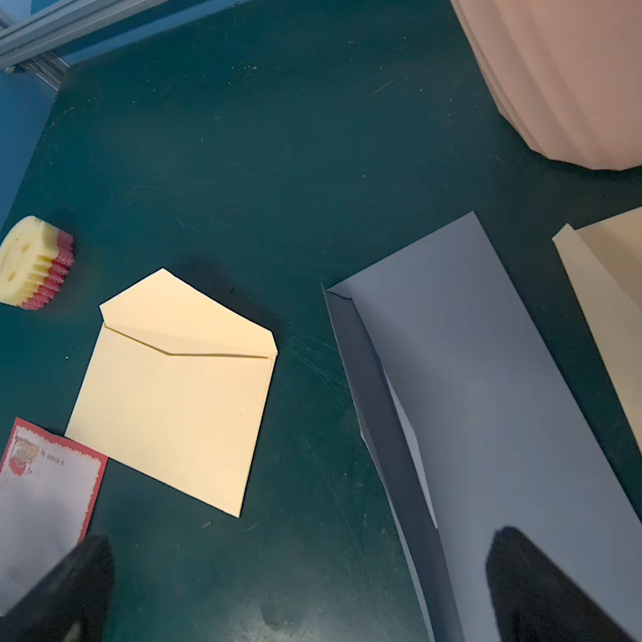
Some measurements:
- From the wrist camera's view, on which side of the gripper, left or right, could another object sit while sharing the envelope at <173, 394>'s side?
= left
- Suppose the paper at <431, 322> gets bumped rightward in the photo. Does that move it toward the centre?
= no
